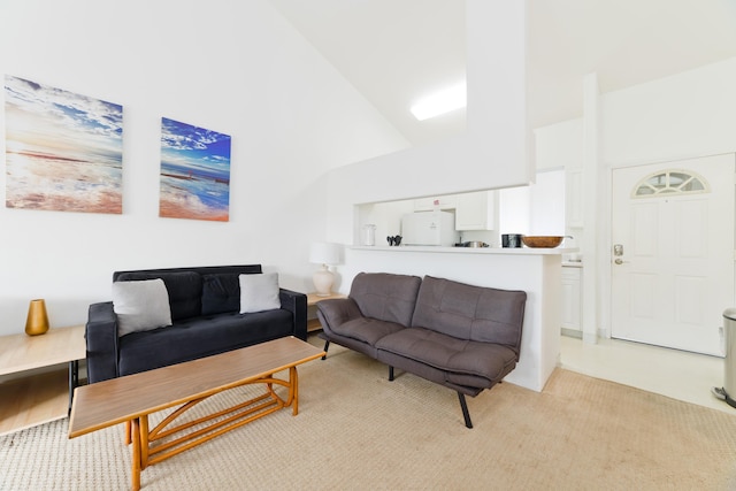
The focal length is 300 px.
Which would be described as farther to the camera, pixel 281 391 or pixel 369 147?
pixel 369 147

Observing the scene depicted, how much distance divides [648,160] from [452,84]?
2.37 m

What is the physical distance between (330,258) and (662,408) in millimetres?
3152

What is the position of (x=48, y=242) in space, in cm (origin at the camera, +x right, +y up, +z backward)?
(-248, 3, -230)

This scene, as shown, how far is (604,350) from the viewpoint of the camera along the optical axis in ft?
10.2

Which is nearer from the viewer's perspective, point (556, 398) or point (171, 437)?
point (171, 437)

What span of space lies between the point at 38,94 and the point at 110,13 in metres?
0.94

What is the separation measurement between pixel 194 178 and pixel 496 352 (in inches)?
124

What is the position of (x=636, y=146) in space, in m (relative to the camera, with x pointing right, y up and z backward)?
(3.01, 1.11, -3.32)

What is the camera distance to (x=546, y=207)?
13.6ft

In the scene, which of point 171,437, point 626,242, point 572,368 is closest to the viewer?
point 171,437

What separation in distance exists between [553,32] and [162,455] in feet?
14.7

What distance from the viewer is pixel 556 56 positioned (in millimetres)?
3148

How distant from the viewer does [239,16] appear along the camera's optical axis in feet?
10.8

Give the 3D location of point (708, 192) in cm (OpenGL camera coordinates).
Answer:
(337, 52, -293)

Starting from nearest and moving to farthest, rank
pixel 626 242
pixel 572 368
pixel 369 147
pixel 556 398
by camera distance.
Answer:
pixel 556 398 < pixel 572 368 < pixel 626 242 < pixel 369 147

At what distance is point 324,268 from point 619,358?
327 cm

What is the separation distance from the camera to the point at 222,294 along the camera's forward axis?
2.93m

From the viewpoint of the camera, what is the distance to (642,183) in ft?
10.8

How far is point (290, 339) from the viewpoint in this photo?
2283mm

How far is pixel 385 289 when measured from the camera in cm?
296

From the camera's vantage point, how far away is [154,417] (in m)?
1.92

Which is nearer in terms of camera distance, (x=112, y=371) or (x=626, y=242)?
(x=112, y=371)
